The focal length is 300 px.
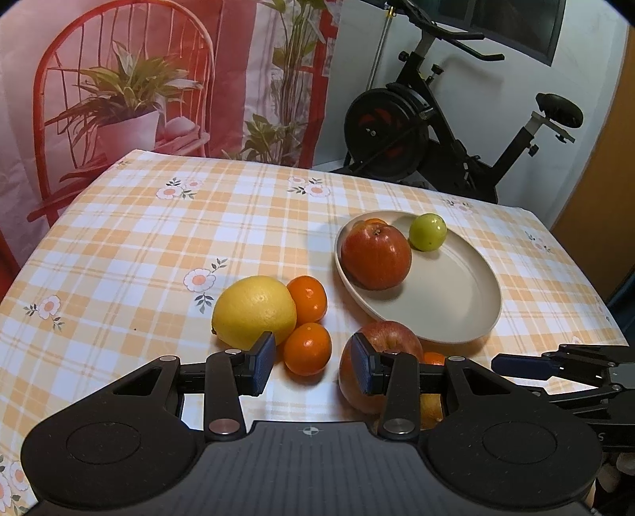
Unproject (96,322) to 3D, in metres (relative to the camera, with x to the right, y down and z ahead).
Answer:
(-0.193, 0.048, 0.213)

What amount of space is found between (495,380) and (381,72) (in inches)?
70.50

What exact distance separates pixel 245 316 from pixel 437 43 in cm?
165.4

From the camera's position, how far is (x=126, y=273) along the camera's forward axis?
259 millimetres

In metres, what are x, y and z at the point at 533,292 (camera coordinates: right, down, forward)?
(0.318, 0.034, 0.336)

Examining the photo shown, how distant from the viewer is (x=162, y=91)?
1.541 ft

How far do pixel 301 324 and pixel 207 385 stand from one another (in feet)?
0.530

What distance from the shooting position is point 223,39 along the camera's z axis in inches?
19.61

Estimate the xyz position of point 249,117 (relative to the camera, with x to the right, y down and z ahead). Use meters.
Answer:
(-0.170, -0.414, 0.727)

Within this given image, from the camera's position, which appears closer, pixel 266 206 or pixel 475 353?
pixel 475 353

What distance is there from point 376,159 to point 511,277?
3.934 ft

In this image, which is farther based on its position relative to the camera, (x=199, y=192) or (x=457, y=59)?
(x=457, y=59)

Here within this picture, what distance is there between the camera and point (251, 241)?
323 millimetres

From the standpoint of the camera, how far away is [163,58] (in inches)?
16.45

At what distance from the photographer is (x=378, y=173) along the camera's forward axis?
1450 millimetres

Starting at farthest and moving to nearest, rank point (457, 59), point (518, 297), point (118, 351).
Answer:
point (457, 59) → point (518, 297) → point (118, 351)

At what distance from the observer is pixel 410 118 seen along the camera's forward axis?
1.151m

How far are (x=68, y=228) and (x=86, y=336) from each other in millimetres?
185

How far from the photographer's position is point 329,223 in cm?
37.2

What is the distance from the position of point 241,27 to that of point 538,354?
828 mm

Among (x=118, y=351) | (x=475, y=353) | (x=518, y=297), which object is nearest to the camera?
(x=118, y=351)

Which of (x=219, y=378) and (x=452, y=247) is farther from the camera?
(x=452, y=247)

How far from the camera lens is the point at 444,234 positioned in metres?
0.332
